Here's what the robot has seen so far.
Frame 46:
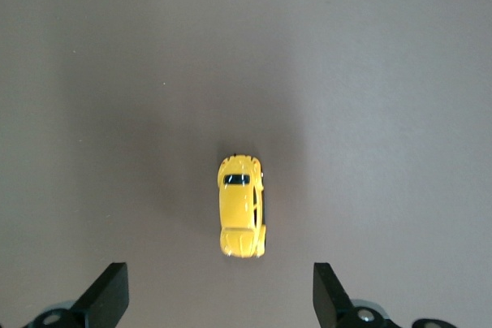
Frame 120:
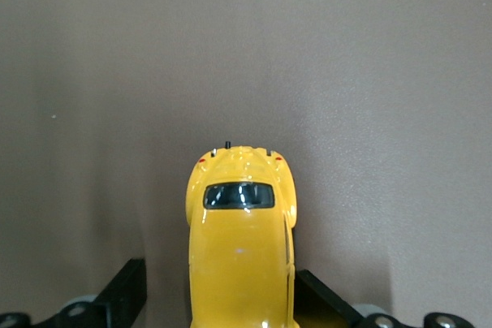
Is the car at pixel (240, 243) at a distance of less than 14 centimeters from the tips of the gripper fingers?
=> yes
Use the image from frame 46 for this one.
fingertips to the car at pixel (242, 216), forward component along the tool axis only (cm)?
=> 13.7
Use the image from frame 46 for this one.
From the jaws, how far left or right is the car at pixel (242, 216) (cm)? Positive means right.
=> 1.1
